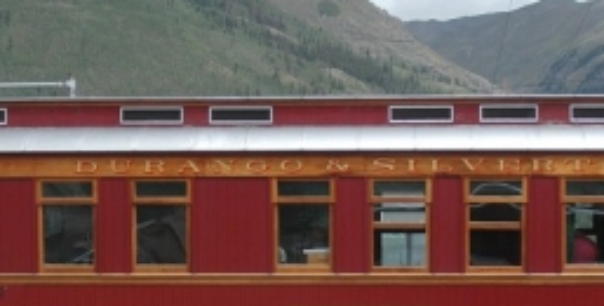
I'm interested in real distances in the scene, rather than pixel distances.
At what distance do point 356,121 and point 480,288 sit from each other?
8.22 ft

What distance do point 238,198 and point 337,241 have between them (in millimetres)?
1269

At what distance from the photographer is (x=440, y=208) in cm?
1587

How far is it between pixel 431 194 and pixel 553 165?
1.47m

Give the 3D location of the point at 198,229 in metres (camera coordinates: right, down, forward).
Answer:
(-1.22, 0.91, 16.19)

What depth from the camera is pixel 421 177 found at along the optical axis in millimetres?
15911

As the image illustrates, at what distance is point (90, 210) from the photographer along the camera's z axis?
16371 millimetres

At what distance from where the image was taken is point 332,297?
1593 cm

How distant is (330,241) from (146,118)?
2746 millimetres

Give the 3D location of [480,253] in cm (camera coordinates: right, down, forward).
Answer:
(209, 117, 1587)

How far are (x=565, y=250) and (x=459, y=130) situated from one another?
1.89 m

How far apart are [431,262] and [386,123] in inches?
70.2

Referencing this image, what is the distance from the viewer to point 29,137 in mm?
16690

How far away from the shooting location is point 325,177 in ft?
52.6

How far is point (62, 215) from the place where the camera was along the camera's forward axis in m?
16.5

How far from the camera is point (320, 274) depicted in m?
16.0

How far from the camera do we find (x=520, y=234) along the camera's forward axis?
1583cm

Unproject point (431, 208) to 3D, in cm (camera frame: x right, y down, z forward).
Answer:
(151, 65, 1588)
